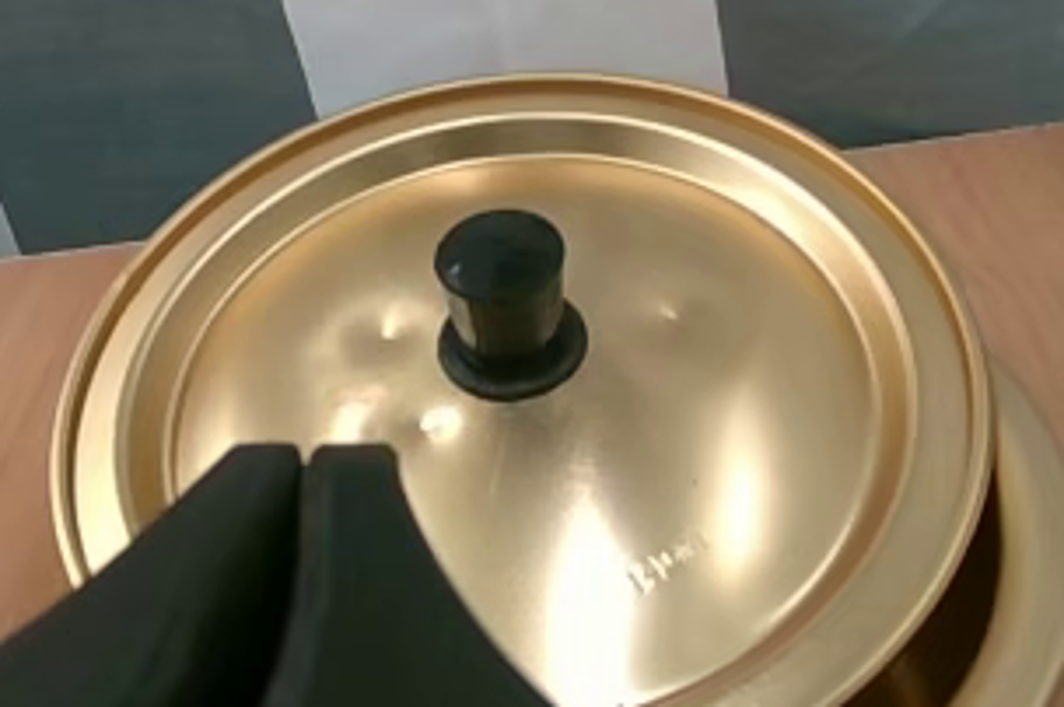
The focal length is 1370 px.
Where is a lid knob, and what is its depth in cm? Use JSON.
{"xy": [516, 341], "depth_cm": 24.0}
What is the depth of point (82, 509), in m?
0.241
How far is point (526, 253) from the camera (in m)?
0.238
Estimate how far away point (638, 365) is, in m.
0.247
